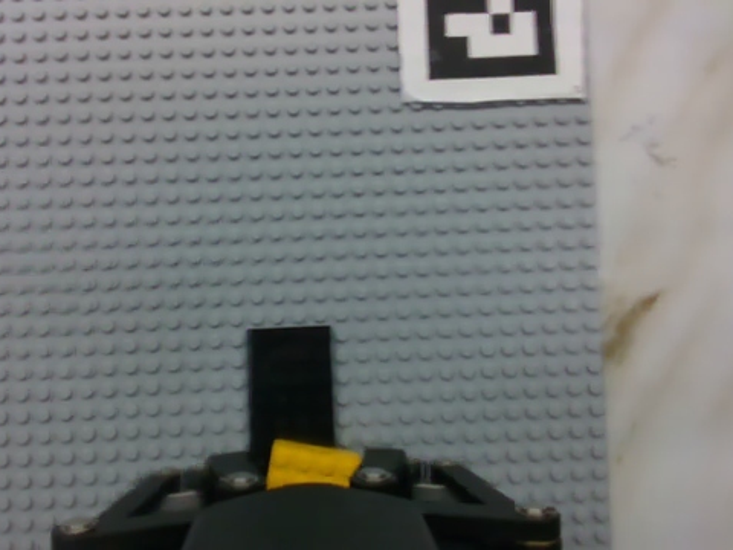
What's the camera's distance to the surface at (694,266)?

The z-distance from the camera to the surface at (694,266) is 278 mm.

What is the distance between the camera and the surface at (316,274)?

The surface at (316,274) has a depth from the camera of 261 mm.

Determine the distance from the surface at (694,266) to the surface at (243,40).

Between the surface at (694,266) and the surface at (243,40), the distance is 195 mm.

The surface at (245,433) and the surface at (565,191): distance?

The actual distance between the surface at (245,433) and the surface at (565,191) is close to 154 mm.

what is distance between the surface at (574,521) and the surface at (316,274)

In the real scene, the surface at (574,521) and the surface at (316,274) are separated by 137 mm, point to point.

